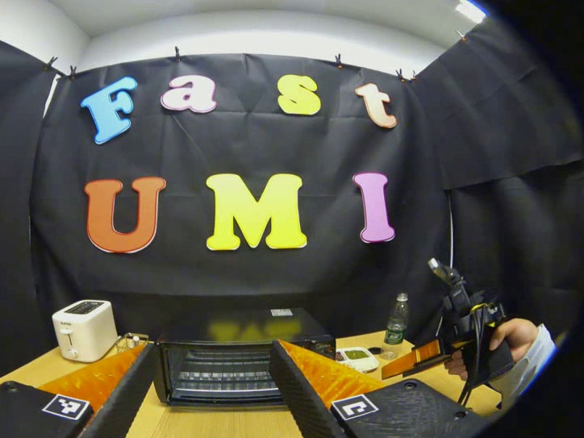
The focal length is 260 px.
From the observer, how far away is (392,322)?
22.68 inches

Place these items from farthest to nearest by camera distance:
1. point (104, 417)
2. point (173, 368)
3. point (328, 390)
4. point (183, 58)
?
1. point (183, 58)
2. point (173, 368)
3. point (328, 390)
4. point (104, 417)

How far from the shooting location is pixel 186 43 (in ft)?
2.77

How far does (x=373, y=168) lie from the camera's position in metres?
0.94

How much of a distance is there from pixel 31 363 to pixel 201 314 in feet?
1.61

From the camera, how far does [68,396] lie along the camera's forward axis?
45 millimetres

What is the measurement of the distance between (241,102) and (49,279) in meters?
1.02

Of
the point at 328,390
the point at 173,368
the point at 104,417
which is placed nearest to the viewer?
the point at 104,417

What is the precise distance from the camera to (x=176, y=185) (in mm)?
749

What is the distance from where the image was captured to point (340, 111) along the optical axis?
3.127 feet

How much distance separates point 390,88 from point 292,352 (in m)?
1.26

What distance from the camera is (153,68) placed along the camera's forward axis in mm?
776

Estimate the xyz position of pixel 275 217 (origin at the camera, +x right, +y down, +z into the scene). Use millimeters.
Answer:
(-52, -6, 828)

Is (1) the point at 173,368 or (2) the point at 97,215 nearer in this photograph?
(1) the point at 173,368

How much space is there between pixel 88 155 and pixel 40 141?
25.1 centimetres

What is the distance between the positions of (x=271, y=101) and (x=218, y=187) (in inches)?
17.28

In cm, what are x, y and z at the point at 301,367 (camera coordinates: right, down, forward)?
(1.0, 8.2, 10.9)

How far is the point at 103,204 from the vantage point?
2.189 ft

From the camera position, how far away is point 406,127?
3.186 feet

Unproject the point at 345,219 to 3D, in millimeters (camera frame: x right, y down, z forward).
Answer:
(189, -2, 887)

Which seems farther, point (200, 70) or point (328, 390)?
point (200, 70)

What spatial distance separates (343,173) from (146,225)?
2.317 feet

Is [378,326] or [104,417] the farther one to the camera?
[378,326]
